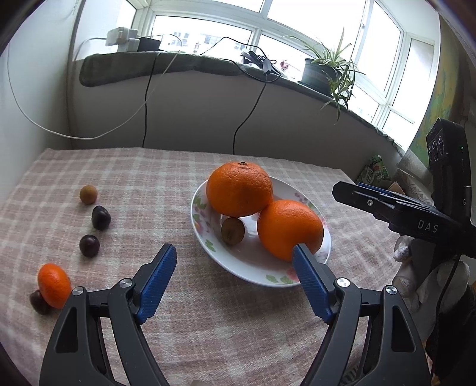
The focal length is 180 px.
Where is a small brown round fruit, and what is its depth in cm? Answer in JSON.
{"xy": [232, 227], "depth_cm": 19.2}
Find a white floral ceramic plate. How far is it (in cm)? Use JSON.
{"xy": [247, 260], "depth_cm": 18.1}
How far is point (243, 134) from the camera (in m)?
0.475
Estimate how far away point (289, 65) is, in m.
0.960
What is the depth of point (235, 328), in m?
0.132
